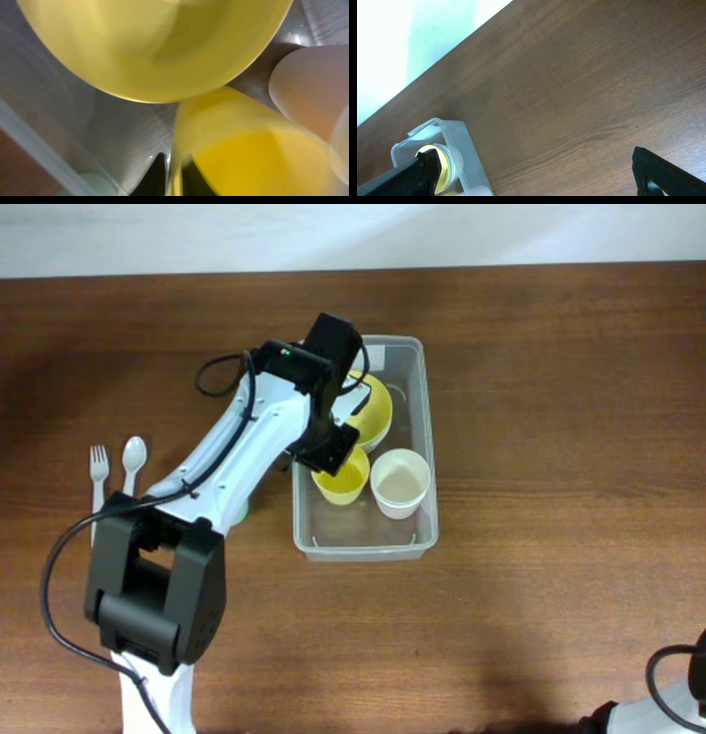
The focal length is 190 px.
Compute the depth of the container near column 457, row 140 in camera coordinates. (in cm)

46.8cm

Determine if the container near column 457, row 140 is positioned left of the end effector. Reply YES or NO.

YES

